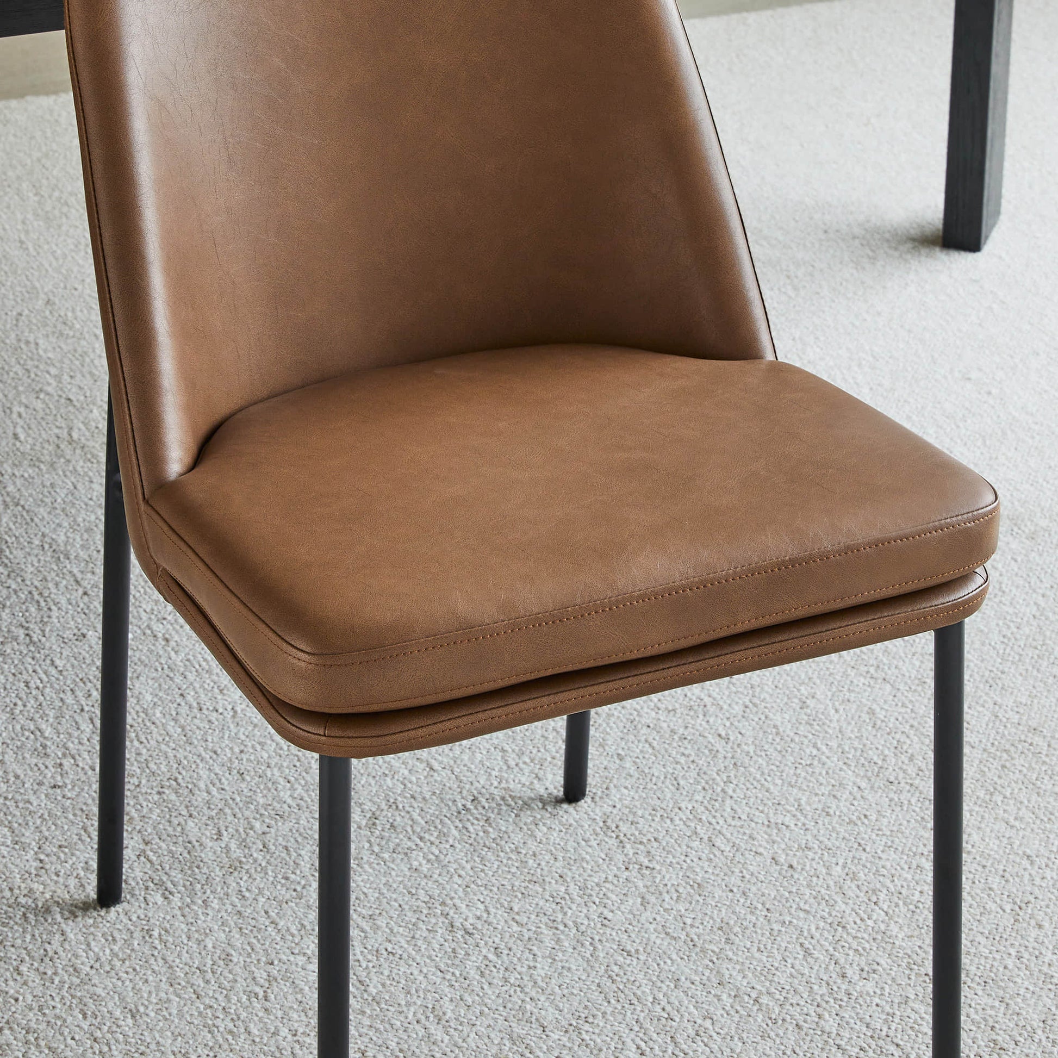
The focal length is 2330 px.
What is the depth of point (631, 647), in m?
1.430
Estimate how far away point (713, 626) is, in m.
1.450
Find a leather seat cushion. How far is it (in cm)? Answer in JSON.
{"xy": [545, 517], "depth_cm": 148.1}
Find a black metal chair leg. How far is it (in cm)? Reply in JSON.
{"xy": [112, 684], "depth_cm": 175.1}
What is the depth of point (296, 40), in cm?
165.8
